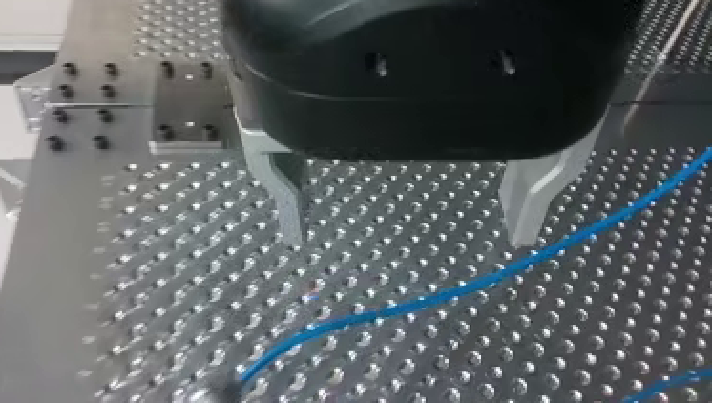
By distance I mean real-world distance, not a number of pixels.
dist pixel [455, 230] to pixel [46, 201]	0.26 m
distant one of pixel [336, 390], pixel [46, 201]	pixel [46, 201]
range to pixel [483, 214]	0.42 m
